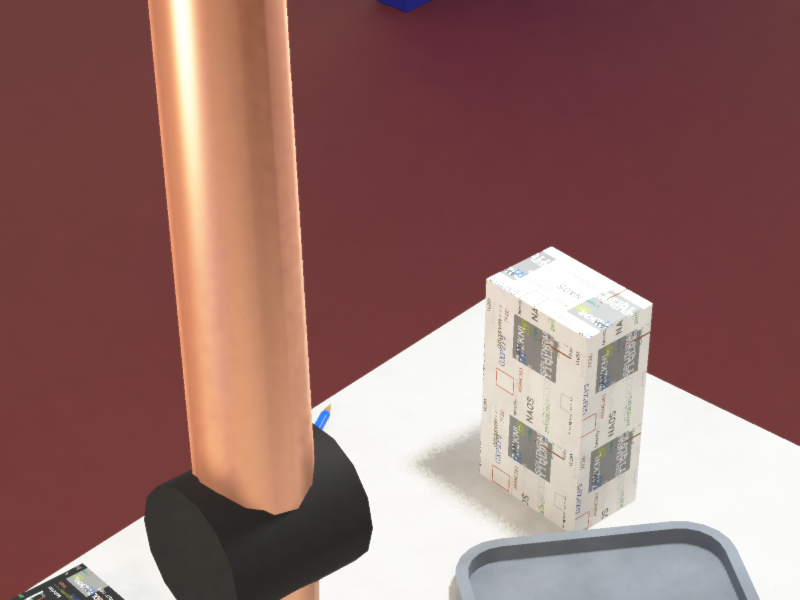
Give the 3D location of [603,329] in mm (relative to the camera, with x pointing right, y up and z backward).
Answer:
(127, -18, -1434)

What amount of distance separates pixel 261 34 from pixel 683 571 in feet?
1.91

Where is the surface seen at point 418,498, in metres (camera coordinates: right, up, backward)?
(0.012, -0.134, -1.546)

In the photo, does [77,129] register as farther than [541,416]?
Yes

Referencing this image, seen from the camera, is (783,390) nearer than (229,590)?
No

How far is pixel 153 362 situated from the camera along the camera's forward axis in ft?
9.74

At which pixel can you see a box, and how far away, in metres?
(563,388), 1.463 metres

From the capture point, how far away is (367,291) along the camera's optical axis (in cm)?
311.4

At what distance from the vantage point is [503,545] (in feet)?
4.86

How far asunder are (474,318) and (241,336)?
0.63m

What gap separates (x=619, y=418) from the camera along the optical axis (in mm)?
1490

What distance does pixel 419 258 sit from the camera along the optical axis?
10.449 ft

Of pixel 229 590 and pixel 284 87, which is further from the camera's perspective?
pixel 229 590

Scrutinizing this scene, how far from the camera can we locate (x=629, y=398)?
58.59 inches

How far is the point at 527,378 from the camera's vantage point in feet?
4.88

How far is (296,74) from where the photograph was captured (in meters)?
3.63

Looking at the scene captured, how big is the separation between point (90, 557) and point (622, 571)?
0.34 metres

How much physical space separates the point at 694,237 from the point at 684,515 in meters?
1.74
